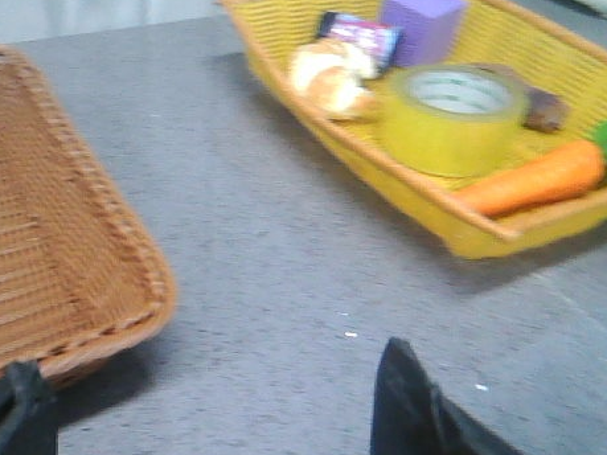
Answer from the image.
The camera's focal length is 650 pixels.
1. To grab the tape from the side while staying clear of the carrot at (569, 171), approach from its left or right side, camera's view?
Left
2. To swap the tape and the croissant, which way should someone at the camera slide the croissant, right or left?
Right
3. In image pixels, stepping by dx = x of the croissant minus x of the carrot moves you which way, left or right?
Left
